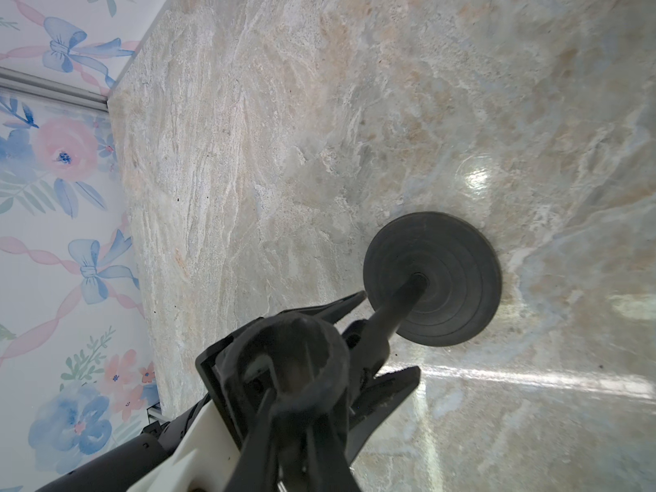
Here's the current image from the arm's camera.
Q: What's the depth of the spot at (524, 193) in this frame? Reply in plain English.
A: About 23.0 cm.
Q: What's the depth of the spot at (73, 409) in this frame? Reply in plain English.
A: About 51.9 cm.
Q: What's the depth of the spot at (126, 425) in this frame? Reply in plain English.
A: About 59.2 cm.
Q: What's the depth of the spot at (529, 18) in this frame? Reply in plain English.
A: About 21.9 cm.
Q: What's the depth of the spot at (520, 236) in this frame? Reply in plain English.
A: About 23.3 cm.
Q: What's the depth of the spot at (61, 470) in this frame? Reply in plain English.
A: About 49.0 cm.
Q: Is the spot at (510, 36) more distant from the camera than 14 cm? Yes or no?
A: Yes
